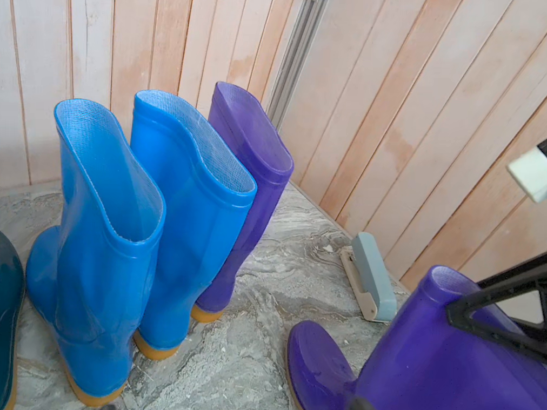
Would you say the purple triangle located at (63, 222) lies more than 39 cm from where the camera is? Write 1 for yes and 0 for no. Purple triangle not visible.
What's the distance to the tilted purple rubber boot located at (482, 394) from the camera position? I need it in centimetres. Approximately 28.7 cm.
